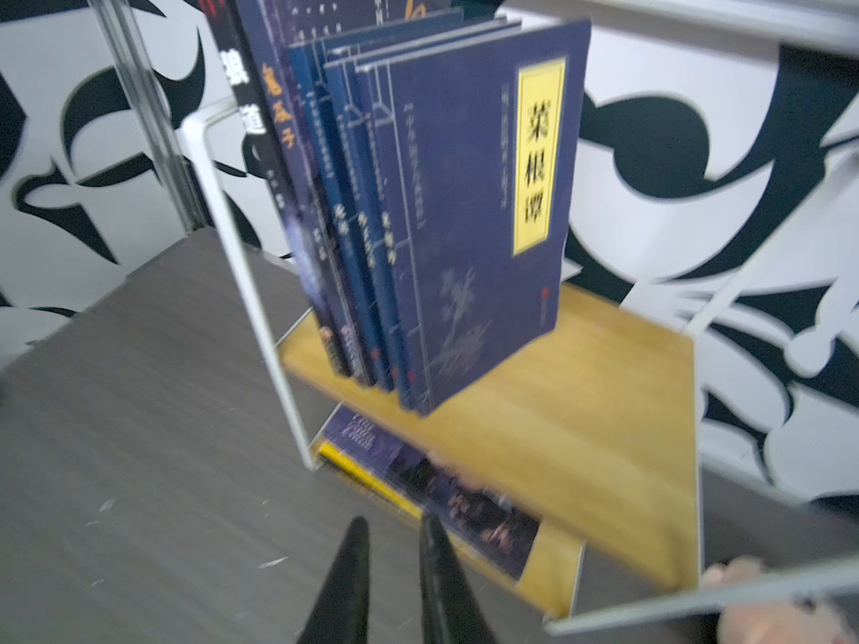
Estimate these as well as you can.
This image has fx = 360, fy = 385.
Query: How should I move, left or right, to get my gripper in line with the pink plush doll at (787, 622)?
Result: Right
Query: What tool-frame translation puts the tip on the thin navy book at (340, 72)? In inches, please.
Result: Left by 0.8 inches; up by 4.2 inches; forward by 3.9 inches
Query: Tell me how much farther the gripper must advance to line up with the dark book at (376, 457). In inches, please.
Result: 7.6 inches
Query: Along the approach direction, how far must the gripper still advance to reach the pink plush doll at (787, 622)? In inches, please.
Result: 3.9 inches
Query: You're trying to reach the dark book at (376, 457). Move left or right?
Result: Left
